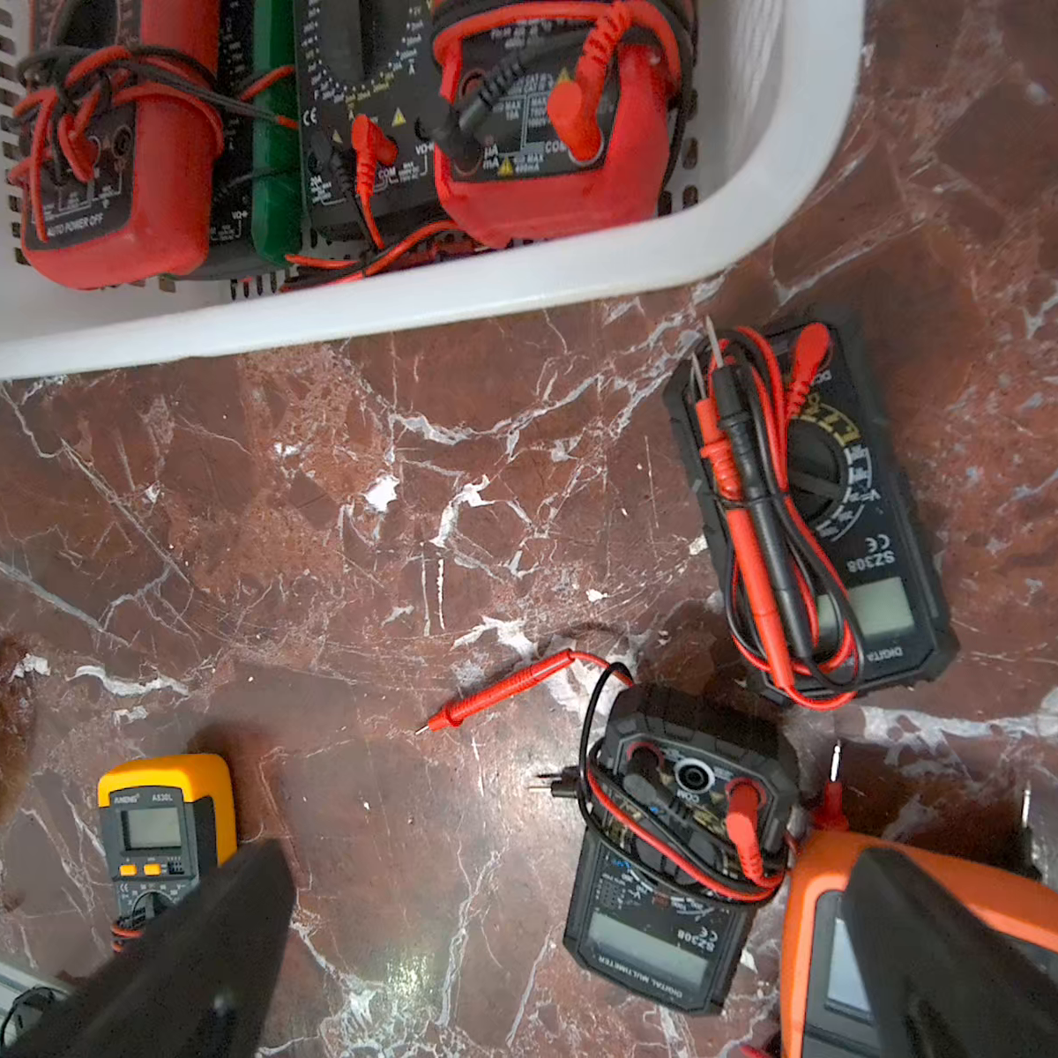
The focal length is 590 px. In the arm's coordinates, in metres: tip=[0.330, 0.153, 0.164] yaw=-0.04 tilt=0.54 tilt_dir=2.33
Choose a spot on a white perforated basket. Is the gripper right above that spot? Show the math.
White perforated basket: pixel (779, 53)
Spot straight below the gripper: (720, 631)
Error right in the picture: about 0.023 m
Error up in the picture: about 0.140 m
Picture right, in the arm's axes = (cos(yaw), sin(yaw)) = (cos(-0.04), sin(-0.04)) = (0.999, -0.040)
Picture up, in the arm's axes = (-sin(yaw), cos(yaw)) = (0.040, 0.999)
Move = error right * picture right + error up * picture up = 0.023 * (0.999, -0.040) + 0.140 * (0.040, 0.999) = (0.029, 0.139) m
Goal = tip + move = (0.330, 0.153) + (0.029, 0.139) = (0.359, 0.292) m
Length of the move = sqrt(0.029^2 + 0.139^2) = 0.142 m
Lined up (within 0.02 m)? 0.142 >= 0.02, so no
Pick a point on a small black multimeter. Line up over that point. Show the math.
Small black multimeter: pixel (656, 935)
Spot straight below the gripper: (720, 631)
Error right in the picture: about -0.015 m
Error up in the picture: about -0.103 m
Picture right, in the arm's axes = (cos(yaw), sin(yaw)) = (cos(-0.04), sin(-0.04)) = (0.999, -0.040)
Picture up, in the arm's axes = (-sin(yaw), cos(yaw)) = (0.040, 0.999)
Move = error right * picture right + error up * picture up = -0.015 * (0.999, -0.040) + (-0.103) * (0.040, 0.999) = (-0.019, -0.102) m
Goal = tip + move = (0.330, 0.153) + (-0.019, -0.102) = (0.311, 0.051) m
Length of the move = sqrt((-0.019)^2 + (-0.102)^2) = 0.104 m
Lined up before the move (within 0.02 m)? 0.104 >= 0.02, so no
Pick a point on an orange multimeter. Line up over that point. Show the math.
Orange multimeter: pixel (167, 809)
Spot straight below the gripper: (720, 631)
Error right in the picture: about -0.293 m
Error up in the picture: about -0.119 m
Picture right, in the arm's axes = (cos(yaw), sin(yaw)) = (cos(-0.04), sin(-0.04)) = (0.999, -0.040)
Picture up, in the arm's axes = (-sin(yaw), cos(yaw)) = (0.040, 0.999)
Move = error right * picture right + error up * picture up = -0.293 * (0.999, -0.040) + (-0.119) * (0.040, 0.999) = (-0.297, -0.107) m
Goal = tip + move = (0.330, 0.153) + (-0.297, -0.107) = (0.033, 0.046) m
Length of the move = sqrt((-0.297)^2 + (-0.107)^2) = 0.316 m
Lined up before the move (within 0.02 m)? 0.316 >= 0.02, so no
